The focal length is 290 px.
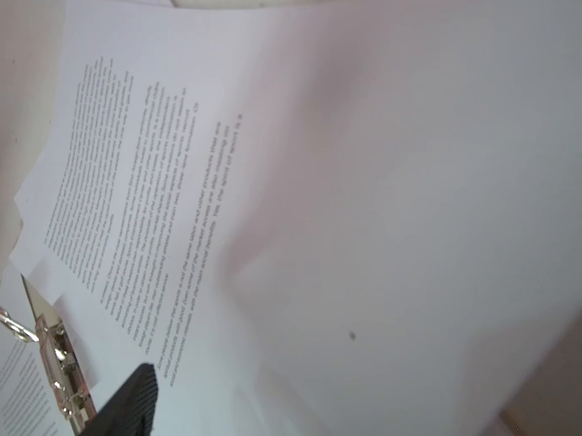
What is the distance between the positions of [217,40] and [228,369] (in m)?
0.152

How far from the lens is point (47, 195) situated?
21.6cm

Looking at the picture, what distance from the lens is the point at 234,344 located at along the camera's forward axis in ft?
0.454

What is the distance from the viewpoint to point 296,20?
11.7 centimetres

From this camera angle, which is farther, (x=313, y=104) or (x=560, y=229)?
(x=313, y=104)

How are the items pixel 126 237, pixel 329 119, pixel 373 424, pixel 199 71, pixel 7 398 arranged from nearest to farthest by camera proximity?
pixel 373 424 → pixel 329 119 → pixel 199 71 → pixel 126 237 → pixel 7 398

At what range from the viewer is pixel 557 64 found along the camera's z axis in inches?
3.44

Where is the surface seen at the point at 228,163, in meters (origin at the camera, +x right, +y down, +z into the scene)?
(-0.030, -0.024, 0.133)

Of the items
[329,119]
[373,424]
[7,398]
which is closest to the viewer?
[373,424]

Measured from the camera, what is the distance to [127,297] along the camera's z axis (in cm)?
17.1

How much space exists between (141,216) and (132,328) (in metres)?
0.068

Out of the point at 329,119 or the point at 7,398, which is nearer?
the point at 329,119

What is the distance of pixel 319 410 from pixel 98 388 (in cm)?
17.1

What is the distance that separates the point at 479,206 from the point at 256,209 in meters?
0.079

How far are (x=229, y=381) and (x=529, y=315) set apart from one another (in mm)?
121

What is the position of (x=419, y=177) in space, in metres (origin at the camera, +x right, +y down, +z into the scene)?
(0.041, -0.013, 0.102)

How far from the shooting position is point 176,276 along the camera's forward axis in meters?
0.151

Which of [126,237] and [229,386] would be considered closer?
[229,386]

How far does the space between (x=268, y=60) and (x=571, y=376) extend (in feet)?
0.456

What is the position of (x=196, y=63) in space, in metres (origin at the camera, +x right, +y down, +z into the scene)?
(-0.048, -0.073, 0.138)

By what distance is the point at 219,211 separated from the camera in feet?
0.448

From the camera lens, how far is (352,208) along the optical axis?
0.363ft

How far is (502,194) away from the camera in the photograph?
0.093 m
